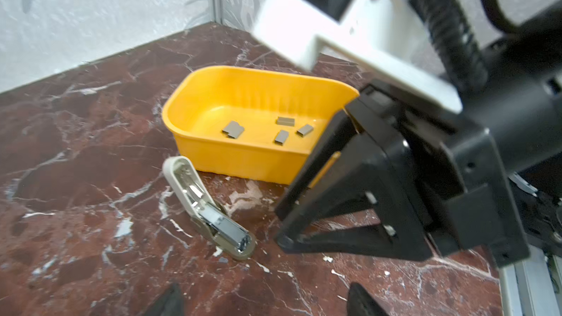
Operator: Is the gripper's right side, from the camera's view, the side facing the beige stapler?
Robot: no
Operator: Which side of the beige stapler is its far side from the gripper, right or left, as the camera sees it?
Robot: left
